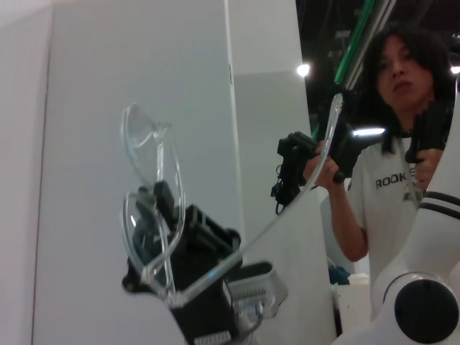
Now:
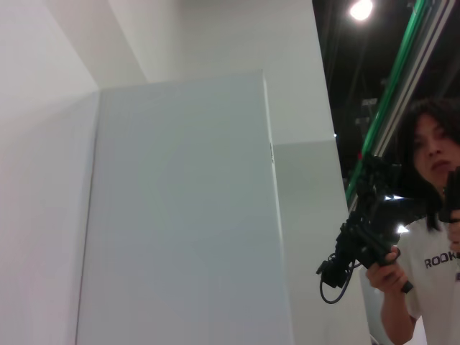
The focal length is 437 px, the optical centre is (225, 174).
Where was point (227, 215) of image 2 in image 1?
[185, 135]
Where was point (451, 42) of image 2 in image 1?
out of view
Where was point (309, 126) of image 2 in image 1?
[278, 55]
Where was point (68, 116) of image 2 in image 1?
[17, 30]
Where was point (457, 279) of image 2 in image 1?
[405, 198]
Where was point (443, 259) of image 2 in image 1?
[394, 180]
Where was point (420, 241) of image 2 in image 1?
[374, 163]
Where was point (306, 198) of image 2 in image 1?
[272, 128]
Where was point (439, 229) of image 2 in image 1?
[393, 152]
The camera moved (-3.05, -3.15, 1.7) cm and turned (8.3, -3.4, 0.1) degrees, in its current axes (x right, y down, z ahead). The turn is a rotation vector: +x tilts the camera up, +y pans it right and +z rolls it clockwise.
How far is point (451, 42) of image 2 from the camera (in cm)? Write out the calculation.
Match in image 1: out of view, so can't triangulate
Depth by eye ~ 438.9 cm
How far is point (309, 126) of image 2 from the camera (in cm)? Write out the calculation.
Match in image 1: (278, 55)
Lens distortion: small
Without the rotation = (278, 55) rotated by (-8.3, 3.4, -0.1) degrees = (303, 120)
Parallax in x = 303 - 309 = -6 px, too small to triangulate
Depth by eye ~ 226.1 cm
